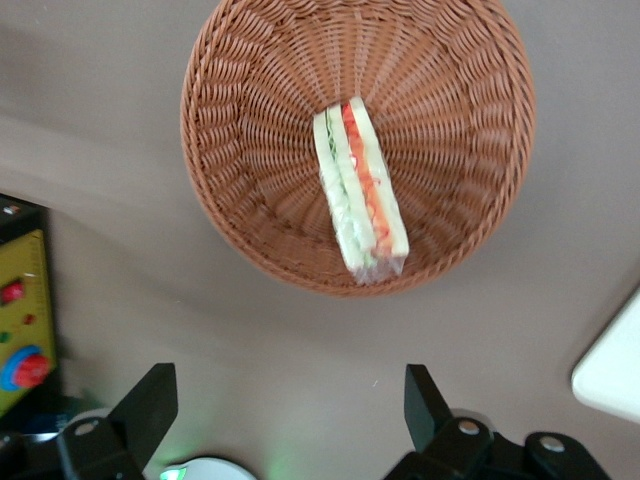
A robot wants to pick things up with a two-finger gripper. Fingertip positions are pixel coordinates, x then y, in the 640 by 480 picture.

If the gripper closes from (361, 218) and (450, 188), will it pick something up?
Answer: No

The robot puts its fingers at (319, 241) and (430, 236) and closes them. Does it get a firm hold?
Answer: Yes

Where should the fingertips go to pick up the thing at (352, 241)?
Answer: [[327, 236], [416, 213]]

